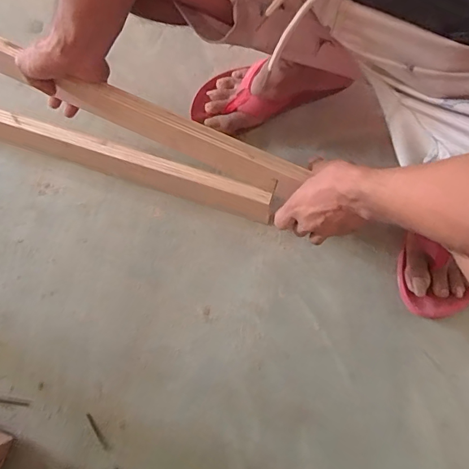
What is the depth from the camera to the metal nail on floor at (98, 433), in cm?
52.3
